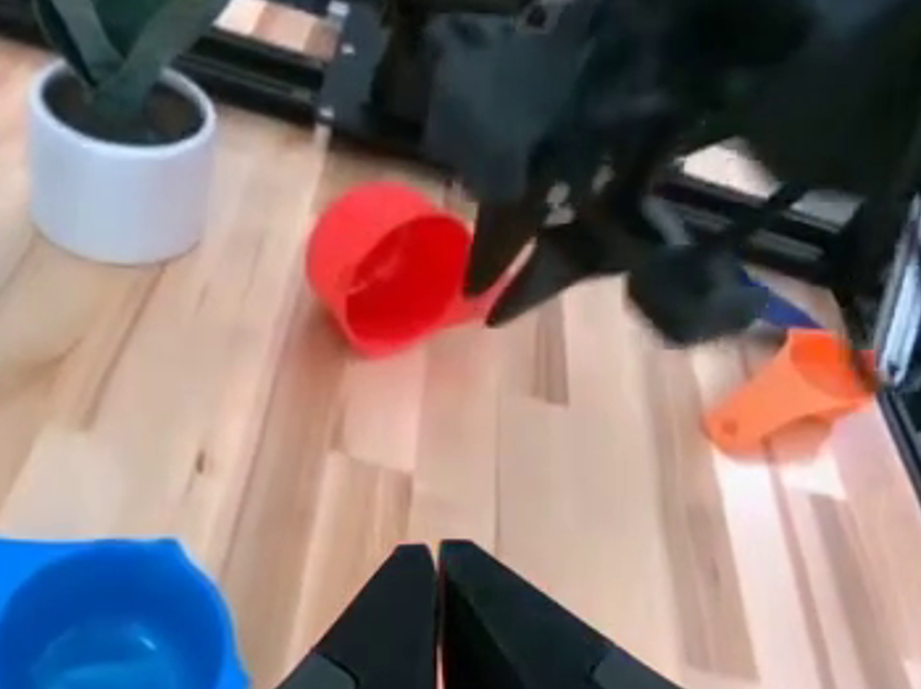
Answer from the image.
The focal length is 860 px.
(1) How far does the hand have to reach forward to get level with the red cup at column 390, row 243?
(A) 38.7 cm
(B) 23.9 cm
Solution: (A) 38.7 cm
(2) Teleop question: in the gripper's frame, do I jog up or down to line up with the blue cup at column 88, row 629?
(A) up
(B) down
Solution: (B) down
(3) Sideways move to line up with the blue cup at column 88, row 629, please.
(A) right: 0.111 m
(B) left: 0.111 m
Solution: (B) left: 0.111 m
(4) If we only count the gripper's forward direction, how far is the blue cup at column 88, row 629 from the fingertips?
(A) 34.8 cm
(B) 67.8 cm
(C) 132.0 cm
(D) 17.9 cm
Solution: (D) 17.9 cm
